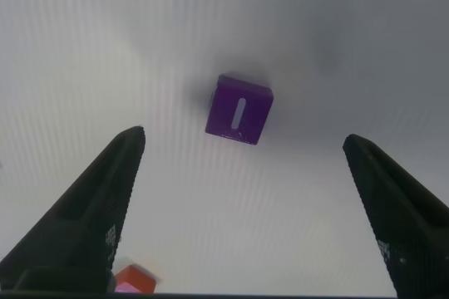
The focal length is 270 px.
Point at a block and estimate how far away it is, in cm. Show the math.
Pixel: (243, 99)
Endpoints: (231, 138), (247, 82)
Apparent size = sqrt((247 - 231)^2 + (138 - 82)^2) = 58 px
True size ≈ 3.1 cm
Distance = focal length * true size / apparent size = 270 * 3.1 / 58 = 14.4 cm
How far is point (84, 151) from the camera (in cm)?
17.6
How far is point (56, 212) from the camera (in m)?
0.08
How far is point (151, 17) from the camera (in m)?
0.13
